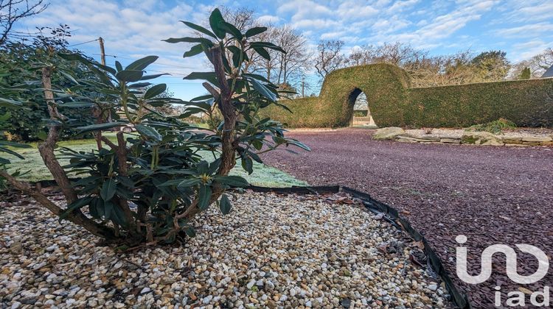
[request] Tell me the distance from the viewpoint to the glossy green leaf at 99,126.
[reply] 94.6 cm
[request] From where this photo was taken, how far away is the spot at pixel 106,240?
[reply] 125.3 cm
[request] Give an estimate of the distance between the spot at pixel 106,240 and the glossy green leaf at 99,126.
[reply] 58.9 cm
